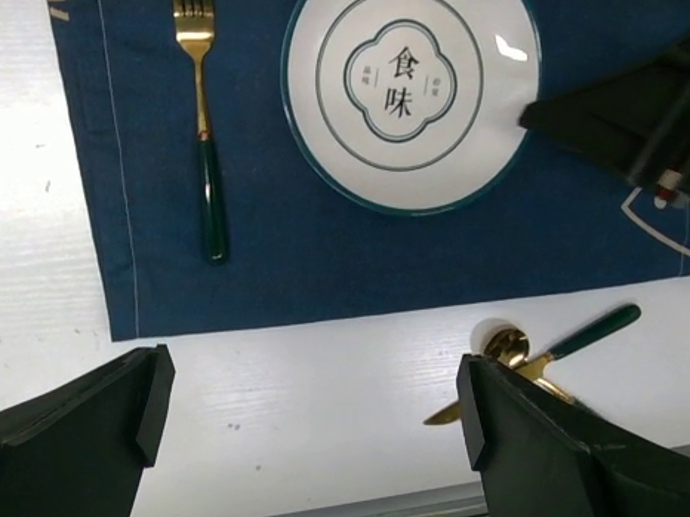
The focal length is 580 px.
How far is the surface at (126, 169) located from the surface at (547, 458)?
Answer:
The actual distance between the surface at (126, 169) and the surface at (547, 458) is close to 0.349 m.
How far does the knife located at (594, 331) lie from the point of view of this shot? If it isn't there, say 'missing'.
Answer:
The knife located at (594, 331) sits 0.467 m from the camera.
